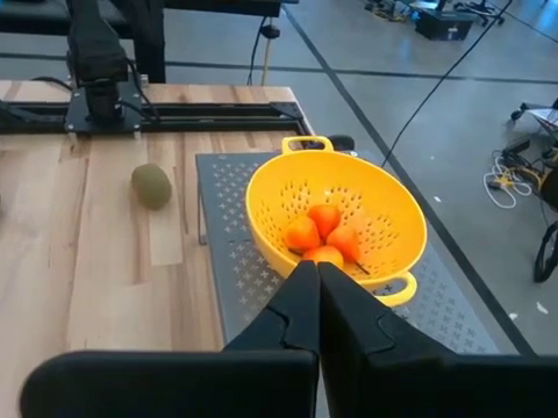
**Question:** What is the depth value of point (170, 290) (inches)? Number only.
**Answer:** 19.2

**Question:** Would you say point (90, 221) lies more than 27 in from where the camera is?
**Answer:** No

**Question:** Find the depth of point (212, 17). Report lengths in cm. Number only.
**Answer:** 351.1

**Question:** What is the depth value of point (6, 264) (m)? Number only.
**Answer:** 0.476

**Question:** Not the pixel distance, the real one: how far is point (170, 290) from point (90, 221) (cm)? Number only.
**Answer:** 16.9

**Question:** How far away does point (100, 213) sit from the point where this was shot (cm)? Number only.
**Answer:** 55.9

